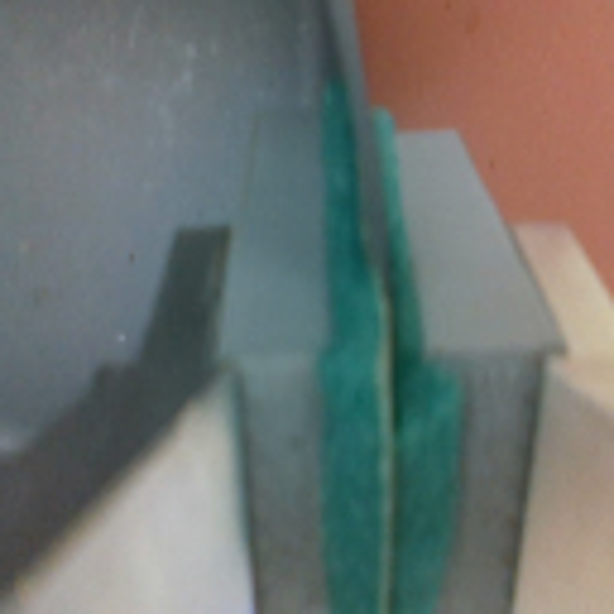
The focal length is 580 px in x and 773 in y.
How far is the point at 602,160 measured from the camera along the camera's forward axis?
12.1 cm

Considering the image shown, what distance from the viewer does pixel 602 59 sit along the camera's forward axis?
0.115m

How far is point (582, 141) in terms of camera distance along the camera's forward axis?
0.394ft

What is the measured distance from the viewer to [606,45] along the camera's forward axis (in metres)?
0.114

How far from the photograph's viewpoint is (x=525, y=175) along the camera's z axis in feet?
0.400

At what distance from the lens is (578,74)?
11.6cm
